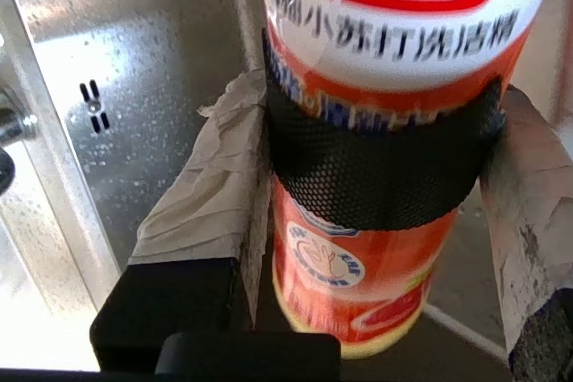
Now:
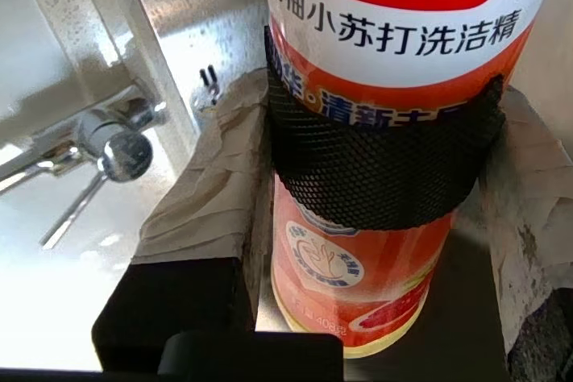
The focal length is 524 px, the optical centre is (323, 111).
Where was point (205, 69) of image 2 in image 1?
[86, 84]
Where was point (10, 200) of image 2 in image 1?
out of view
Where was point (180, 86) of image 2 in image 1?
[56, 100]
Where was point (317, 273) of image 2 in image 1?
moved
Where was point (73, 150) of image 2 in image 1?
out of view
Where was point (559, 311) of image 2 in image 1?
on the gripper
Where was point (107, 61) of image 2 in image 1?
out of view
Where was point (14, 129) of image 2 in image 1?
out of view
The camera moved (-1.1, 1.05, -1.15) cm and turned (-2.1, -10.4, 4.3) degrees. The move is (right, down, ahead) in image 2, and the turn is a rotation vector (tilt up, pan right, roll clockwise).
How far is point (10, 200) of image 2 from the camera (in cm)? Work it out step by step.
Match in image 1: out of view, so can't triangulate
Estimated depth: about 49.9 cm
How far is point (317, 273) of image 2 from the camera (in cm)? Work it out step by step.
Match in image 1: it moved, so can't triangulate
Estimated depth: about 13.3 cm
